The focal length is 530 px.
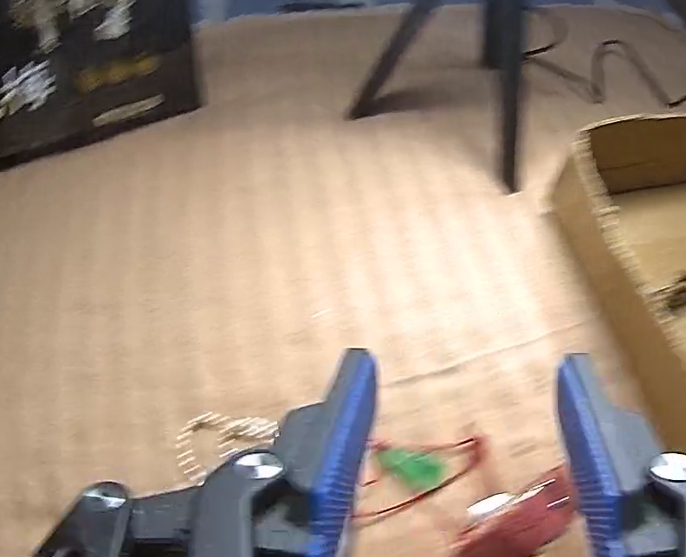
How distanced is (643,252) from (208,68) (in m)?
0.346

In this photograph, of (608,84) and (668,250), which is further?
(608,84)

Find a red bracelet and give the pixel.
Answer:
[512,535]

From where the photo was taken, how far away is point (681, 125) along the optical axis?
279 mm

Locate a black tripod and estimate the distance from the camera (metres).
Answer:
[505,29], 0.275 metres

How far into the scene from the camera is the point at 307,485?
7.9cm

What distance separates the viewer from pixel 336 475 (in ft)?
0.272

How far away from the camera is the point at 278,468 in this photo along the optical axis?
8.1cm

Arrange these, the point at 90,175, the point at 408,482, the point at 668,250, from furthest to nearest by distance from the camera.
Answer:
the point at 90,175
the point at 668,250
the point at 408,482

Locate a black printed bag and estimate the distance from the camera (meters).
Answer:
[45, 39], 0.287 meters

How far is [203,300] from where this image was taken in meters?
0.285

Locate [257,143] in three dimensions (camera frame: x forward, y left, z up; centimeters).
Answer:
(35.0, 6.0, 8.9)

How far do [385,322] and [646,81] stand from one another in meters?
0.336

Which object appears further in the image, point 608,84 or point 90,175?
point 608,84

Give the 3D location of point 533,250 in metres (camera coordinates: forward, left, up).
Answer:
(0.302, -0.112, 0.016)

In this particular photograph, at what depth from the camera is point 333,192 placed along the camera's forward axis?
0.326 m

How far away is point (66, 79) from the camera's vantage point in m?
0.309

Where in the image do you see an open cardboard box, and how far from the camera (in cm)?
(592, 202), 24.5 cm

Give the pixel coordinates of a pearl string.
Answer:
(219, 432)

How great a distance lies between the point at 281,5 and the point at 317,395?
1.269 ft

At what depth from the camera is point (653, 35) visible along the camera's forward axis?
1.461ft

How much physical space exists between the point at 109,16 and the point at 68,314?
18.5 centimetres
